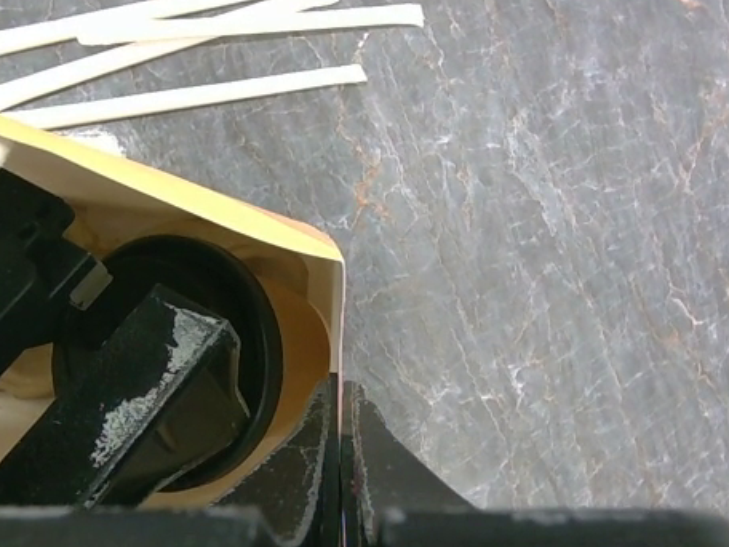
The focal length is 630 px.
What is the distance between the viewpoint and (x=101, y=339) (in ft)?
0.45

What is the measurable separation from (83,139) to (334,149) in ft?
0.53

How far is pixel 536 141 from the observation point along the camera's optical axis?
0.50 meters

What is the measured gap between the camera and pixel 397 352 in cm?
44.7

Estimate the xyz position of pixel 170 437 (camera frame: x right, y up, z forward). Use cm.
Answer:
(-4.3, -3.6, 13.4)

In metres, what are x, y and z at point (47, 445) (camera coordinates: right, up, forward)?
(-0.061, -0.033, 0.117)

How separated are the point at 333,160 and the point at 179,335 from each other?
0.32 metres

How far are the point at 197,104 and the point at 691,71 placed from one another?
0.43 m

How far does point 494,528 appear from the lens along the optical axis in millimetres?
33

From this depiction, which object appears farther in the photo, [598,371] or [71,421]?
[598,371]

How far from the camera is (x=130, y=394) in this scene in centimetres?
12.3

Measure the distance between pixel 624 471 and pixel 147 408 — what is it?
0.49 metres

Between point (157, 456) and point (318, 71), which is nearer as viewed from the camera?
point (157, 456)

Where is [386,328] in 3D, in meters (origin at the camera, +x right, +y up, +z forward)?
(0.015, -0.040, 0.445)

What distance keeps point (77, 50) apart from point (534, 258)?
13.77 inches

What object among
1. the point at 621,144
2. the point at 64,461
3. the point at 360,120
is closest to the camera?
the point at 64,461

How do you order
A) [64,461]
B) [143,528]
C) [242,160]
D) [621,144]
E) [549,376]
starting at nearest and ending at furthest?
[143,528], [64,461], [242,160], [549,376], [621,144]

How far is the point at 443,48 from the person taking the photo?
1.558 feet

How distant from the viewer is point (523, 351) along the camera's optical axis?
19.11 inches

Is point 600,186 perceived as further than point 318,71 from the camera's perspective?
Yes

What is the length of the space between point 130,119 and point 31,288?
12.14 inches

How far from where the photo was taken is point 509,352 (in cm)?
48.1

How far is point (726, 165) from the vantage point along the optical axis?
574 mm
